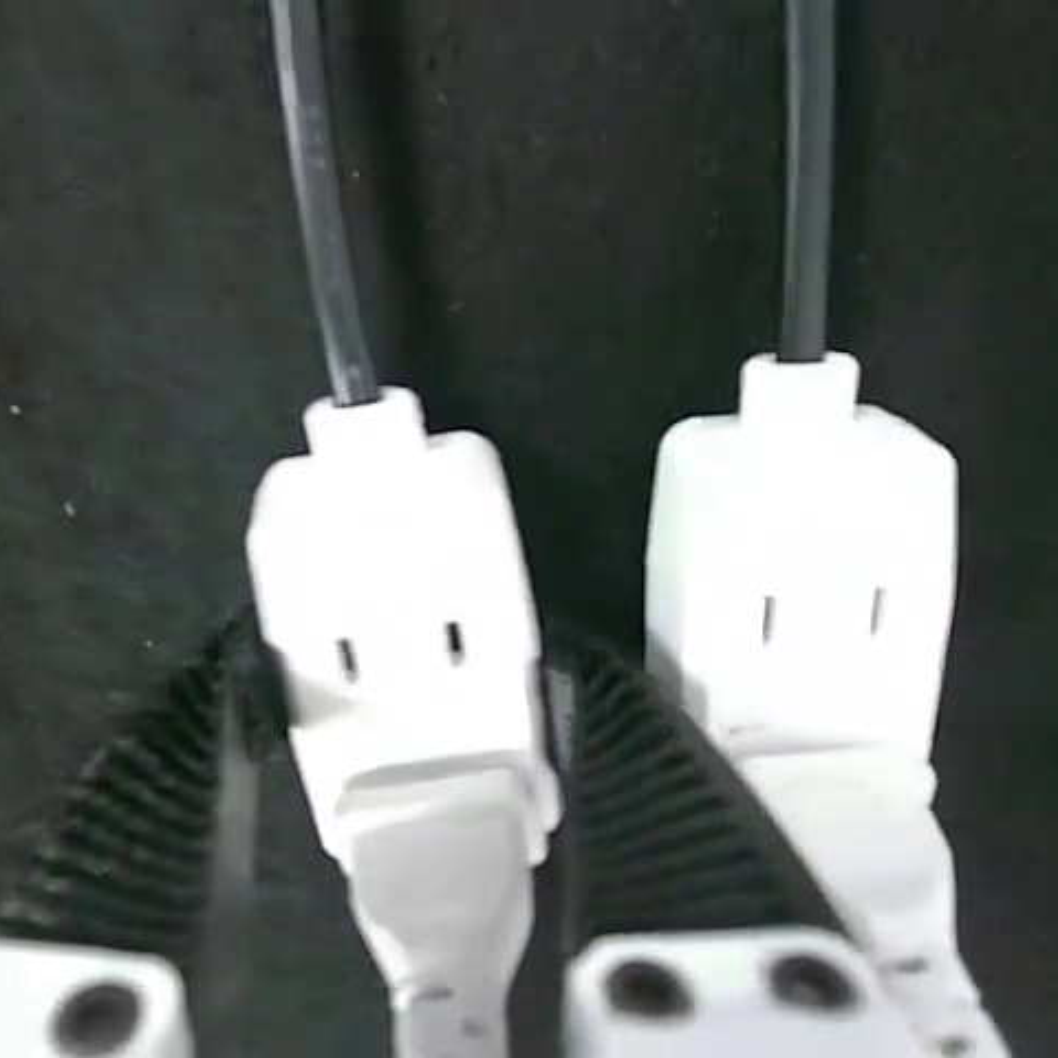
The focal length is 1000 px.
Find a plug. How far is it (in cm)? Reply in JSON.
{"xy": [803, 523], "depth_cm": 10.7}
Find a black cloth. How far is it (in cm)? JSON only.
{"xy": [29, 336], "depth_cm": 12.4}
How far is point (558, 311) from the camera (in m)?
0.12
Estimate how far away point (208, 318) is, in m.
0.12
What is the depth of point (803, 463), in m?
0.11
